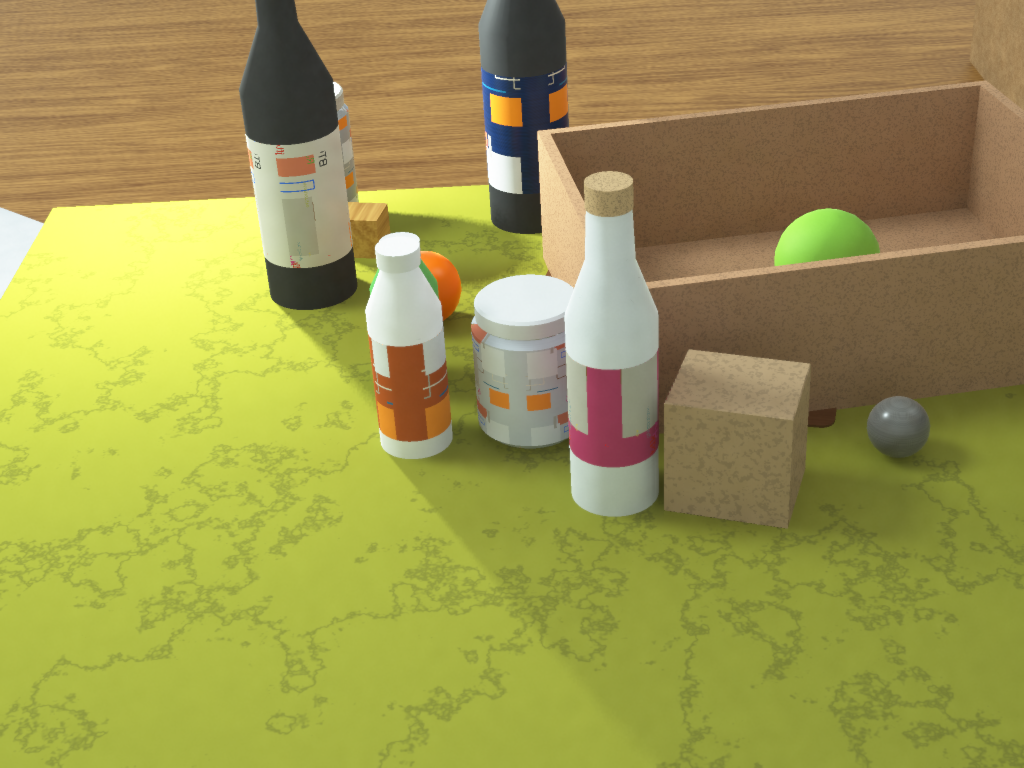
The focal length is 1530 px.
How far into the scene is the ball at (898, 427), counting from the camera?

approx. 104.3 cm

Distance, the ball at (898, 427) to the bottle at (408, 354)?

approx. 33.8 cm

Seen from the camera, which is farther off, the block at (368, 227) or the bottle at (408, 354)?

the block

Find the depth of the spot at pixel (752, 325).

approx. 107.7 cm

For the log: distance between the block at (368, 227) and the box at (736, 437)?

approx. 49.8 cm

